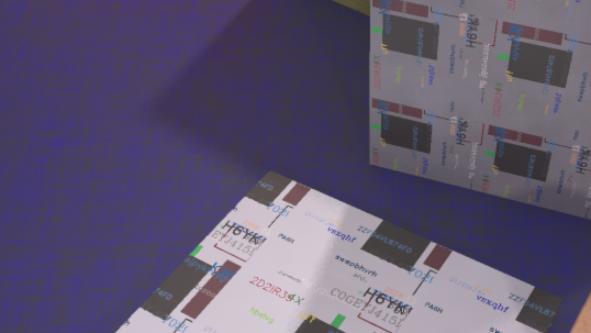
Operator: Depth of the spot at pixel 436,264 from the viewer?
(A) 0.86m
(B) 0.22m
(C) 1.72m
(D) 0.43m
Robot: (D) 0.43m
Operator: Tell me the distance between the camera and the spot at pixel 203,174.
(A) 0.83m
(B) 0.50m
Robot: (B) 0.50m
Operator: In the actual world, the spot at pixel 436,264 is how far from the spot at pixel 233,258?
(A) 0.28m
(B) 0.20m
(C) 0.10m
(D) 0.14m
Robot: (C) 0.10m
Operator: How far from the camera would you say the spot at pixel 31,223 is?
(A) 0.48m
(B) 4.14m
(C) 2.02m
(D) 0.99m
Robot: (A) 0.48m
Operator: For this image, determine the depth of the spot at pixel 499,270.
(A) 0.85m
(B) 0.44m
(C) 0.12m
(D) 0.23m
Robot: (B) 0.44m
